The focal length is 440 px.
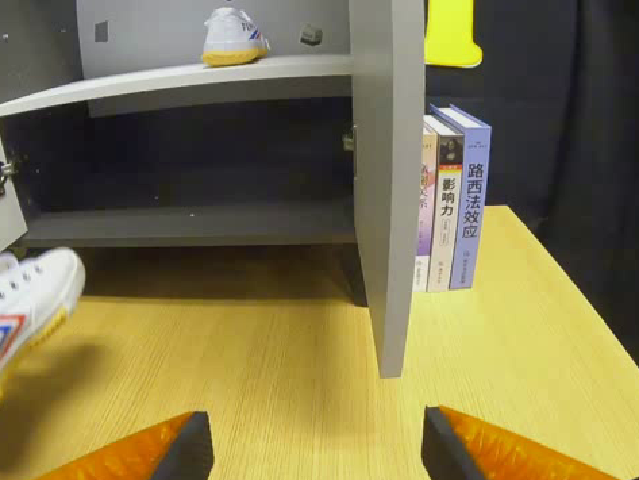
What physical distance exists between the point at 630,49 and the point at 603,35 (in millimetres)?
95

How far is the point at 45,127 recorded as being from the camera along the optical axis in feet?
1.824

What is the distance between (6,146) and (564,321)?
0.807 meters

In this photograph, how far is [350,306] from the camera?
0.569 meters

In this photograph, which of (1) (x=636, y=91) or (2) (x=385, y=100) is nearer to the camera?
(2) (x=385, y=100)

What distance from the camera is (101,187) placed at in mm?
669

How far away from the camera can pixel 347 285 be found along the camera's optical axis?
2.002ft

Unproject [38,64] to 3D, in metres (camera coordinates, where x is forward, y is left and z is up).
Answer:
(0.516, 0.439, 0.308)

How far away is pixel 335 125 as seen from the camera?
0.759 m

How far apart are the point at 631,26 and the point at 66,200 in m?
1.187

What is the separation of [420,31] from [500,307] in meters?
0.479

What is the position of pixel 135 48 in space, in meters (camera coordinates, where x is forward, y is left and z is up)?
(0.636, 0.321, 0.378)

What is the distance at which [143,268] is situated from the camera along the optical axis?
0.667 metres

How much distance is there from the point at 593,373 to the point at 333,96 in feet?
2.148

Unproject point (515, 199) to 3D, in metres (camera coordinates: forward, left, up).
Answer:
(1.014, -0.498, 0.113)

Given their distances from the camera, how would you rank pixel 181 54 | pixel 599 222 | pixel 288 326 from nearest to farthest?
pixel 288 326, pixel 181 54, pixel 599 222

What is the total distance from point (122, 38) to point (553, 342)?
33.75 inches

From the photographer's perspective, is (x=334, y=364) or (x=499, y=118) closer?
(x=334, y=364)

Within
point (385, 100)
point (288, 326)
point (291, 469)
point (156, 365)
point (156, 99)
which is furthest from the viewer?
point (156, 99)

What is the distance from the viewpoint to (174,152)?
0.777 metres

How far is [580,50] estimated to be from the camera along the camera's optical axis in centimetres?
82.0

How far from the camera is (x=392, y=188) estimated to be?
0.218 m

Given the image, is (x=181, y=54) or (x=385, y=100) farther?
(x=181, y=54)
